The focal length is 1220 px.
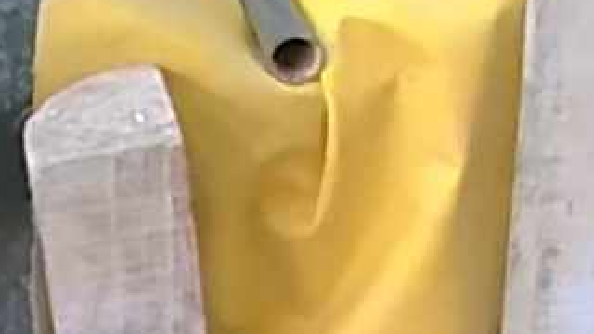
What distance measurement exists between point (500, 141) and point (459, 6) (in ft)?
0.23

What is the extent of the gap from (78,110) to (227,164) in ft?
0.30

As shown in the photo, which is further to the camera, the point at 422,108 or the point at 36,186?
the point at 422,108

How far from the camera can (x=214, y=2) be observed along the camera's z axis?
595mm

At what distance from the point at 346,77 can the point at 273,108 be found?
0.04 metres

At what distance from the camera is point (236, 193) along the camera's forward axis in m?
0.59

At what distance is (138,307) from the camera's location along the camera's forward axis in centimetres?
53.2

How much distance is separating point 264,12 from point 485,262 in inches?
6.93

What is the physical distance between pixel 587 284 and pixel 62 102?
30.6 centimetres

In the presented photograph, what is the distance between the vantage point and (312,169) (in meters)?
0.58

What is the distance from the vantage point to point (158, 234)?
514 millimetres

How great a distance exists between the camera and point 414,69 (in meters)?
0.59

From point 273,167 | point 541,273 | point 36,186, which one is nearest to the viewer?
point 36,186

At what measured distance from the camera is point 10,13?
1.688 feet

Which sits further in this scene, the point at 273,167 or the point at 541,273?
the point at 541,273

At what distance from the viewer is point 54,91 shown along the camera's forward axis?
0.53 m

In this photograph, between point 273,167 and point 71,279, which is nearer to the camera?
point 71,279

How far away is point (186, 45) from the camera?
54.9 cm

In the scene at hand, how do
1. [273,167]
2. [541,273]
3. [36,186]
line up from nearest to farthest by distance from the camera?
[36,186] → [273,167] → [541,273]

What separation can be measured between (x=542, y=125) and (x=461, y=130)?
0.165ft

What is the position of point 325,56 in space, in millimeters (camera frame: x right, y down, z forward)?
(14, -52, 576)

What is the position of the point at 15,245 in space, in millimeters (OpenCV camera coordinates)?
(-129, 36, 556)

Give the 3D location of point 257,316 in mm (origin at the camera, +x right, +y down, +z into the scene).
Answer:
(-21, 78, 647)
